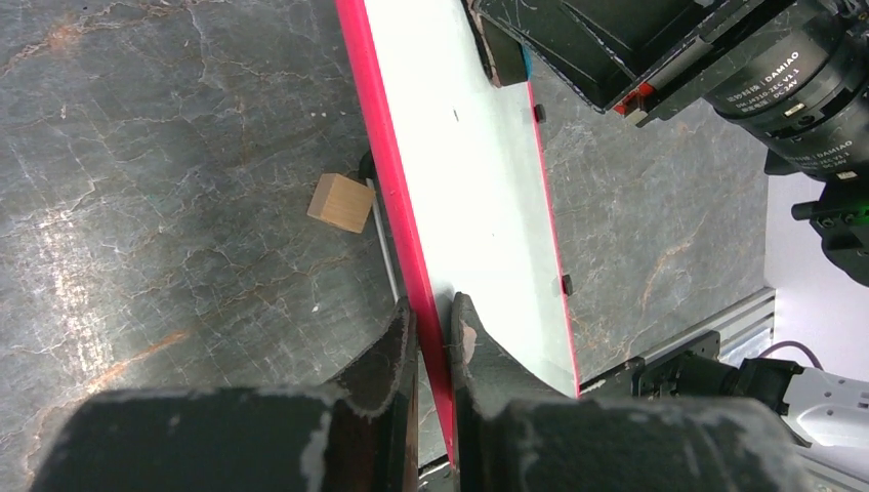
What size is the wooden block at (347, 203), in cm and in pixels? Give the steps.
Physical span ≈ 3.8 cm
Edges: (314, 191), (369, 212)
Span in the image = √((369 − 314)² + (212 − 191)²) = 59 px
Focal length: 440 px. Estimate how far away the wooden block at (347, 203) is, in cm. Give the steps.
Distance from the camera = focal length × physical span / span in the image = 440 × 3.8 / 59 = 28.3 cm
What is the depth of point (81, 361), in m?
0.238
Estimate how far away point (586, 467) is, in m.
0.031
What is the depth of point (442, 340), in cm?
10.2
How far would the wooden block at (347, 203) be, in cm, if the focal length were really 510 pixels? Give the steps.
Distance from the camera = focal length × physical span / span in the image = 510 × 3.8 / 59 = 32.8 cm
